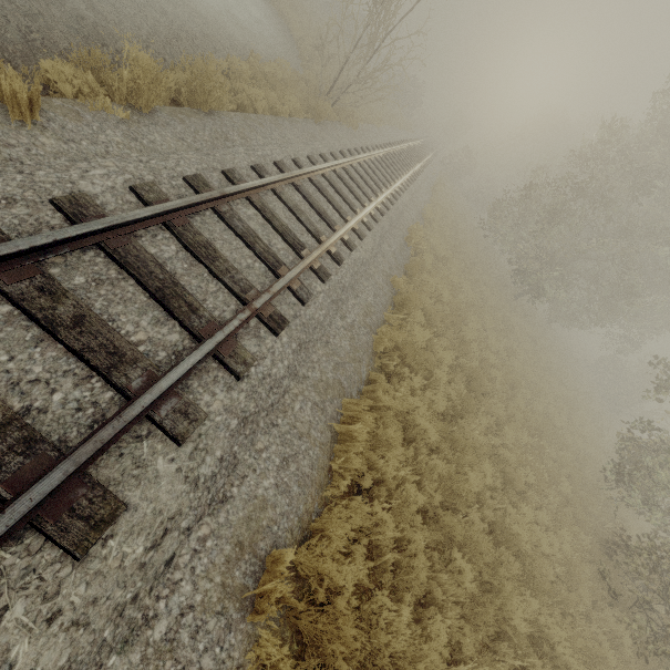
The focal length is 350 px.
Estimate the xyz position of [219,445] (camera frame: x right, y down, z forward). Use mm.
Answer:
(-1101, 1061, 3391)

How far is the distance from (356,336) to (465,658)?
498 centimetres

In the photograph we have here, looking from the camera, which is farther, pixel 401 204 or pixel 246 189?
pixel 401 204

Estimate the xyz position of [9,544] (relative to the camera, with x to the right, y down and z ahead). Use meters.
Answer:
(-1.93, 1.24, 2.11)

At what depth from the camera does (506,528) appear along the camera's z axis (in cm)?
718

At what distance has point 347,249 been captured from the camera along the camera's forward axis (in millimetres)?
7957

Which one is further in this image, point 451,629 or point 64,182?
point 451,629

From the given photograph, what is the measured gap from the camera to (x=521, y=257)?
849 inches

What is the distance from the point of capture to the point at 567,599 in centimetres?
708

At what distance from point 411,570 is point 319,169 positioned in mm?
8683

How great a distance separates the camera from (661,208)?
57.9 feet

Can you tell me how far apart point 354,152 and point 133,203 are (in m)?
10.8

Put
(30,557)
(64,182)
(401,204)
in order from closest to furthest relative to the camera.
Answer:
(30,557) < (64,182) < (401,204)

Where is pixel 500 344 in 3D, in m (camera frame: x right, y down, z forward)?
(6.81, 0.41, 14.50)

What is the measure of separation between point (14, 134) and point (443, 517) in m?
7.25

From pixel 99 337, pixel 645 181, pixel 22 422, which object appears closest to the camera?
pixel 22 422

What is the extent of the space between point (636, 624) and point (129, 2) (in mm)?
19833

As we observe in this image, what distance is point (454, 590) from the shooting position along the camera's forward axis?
5.06 meters

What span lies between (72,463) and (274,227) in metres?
4.73

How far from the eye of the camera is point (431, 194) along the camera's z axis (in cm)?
2248

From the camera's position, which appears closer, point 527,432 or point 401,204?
point 527,432

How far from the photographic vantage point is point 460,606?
5.05 m
